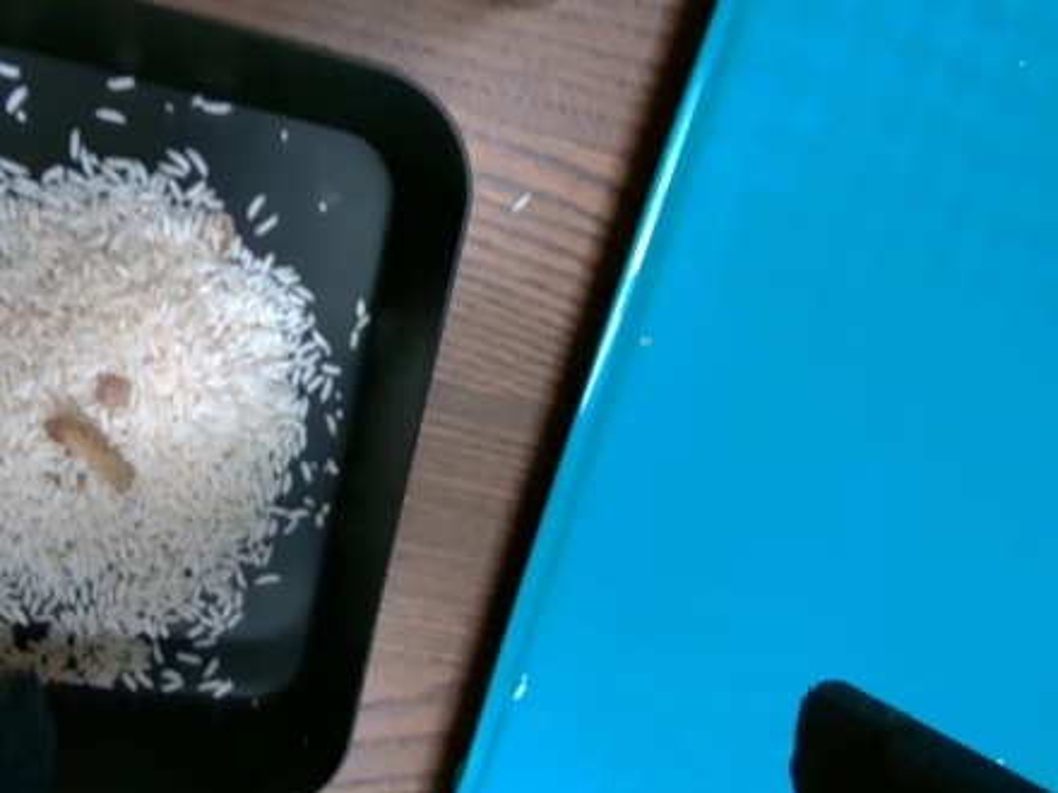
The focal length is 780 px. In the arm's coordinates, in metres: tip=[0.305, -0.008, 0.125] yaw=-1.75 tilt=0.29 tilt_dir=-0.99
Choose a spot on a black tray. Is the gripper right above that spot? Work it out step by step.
Black tray: at (378, 241)
Going straight down, the gripper lands at: (321, 438)
Offset right in the picture ~ 0.017 m
Offset up in the picture ~ 0.054 m
Picture right, in the arm's axes = (cos(yaw), sin(yaw)) = (cos(-1.75), sin(-1.75)) = (-0.178, -0.984)
Picture up, in the arm's axes = (-sin(yaw), cos(yaw)) = (0.984, -0.178)
Move = offset right * picture right + offset up * picture up = 0.017 * (-0.178, -0.984) + 0.054 * (0.984, -0.178) = (0.050, -0.026) m
Goal = tip + move = (0.305, -0.008) + (0.050, -0.026) = (0.355, -0.034) m
Length of the move = sqrt(0.050**2 + (-0.026)**2) = 0.056 m
Lined up (within 0.02 m)? 0.056 >= 0.02, so no
